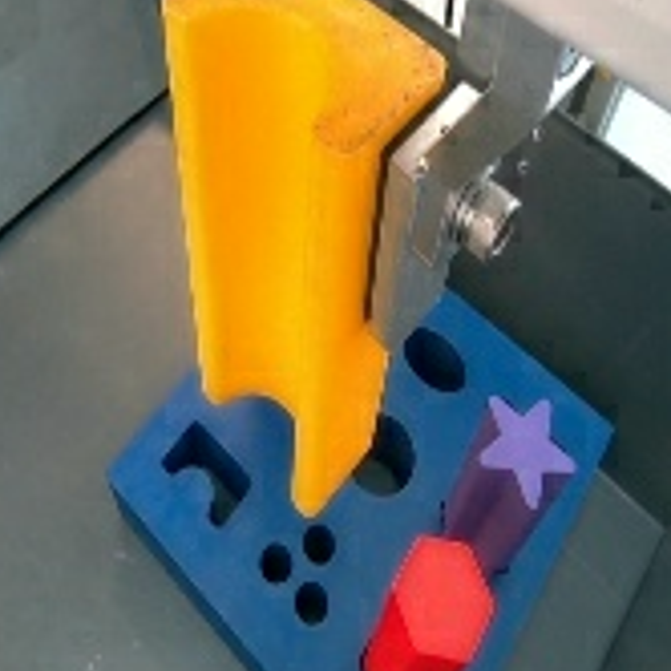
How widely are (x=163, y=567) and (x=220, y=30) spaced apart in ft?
1.08

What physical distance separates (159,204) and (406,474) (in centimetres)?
27.2

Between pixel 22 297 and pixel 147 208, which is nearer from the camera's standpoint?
pixel 22 297

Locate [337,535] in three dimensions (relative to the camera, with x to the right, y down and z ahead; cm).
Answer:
(0.1, 8.8, 37.0)

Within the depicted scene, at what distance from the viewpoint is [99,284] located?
0.49m

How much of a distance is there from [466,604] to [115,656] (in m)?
0.23

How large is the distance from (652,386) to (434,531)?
160 mm

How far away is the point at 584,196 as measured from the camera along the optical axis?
402 mm

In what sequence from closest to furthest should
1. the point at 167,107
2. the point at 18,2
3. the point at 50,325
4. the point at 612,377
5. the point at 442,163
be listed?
the point at 442,163, the point at 612,377, the point at 50,325, the point at 18,2, the point at 167,107

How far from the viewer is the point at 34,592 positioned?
0.39 m

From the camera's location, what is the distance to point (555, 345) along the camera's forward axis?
453 millimetres

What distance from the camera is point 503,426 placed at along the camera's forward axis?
29.5 cm

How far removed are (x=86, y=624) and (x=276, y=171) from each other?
0.32m

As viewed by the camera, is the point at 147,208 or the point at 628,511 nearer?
the point at 628,511

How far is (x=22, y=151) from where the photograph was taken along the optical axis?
0.51 m

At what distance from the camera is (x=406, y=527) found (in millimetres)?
376

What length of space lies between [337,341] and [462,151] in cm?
4.5

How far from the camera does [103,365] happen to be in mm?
460

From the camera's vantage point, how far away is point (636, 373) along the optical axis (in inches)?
16.50

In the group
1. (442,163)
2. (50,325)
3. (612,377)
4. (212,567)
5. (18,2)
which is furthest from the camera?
(18,2)

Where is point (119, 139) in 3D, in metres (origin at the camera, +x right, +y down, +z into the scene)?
(-0.196, -0.134, 0.558)

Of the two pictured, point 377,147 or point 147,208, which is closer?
point 377,147

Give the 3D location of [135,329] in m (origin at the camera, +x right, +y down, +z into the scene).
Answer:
(-0.154, -0.004, 0.475)
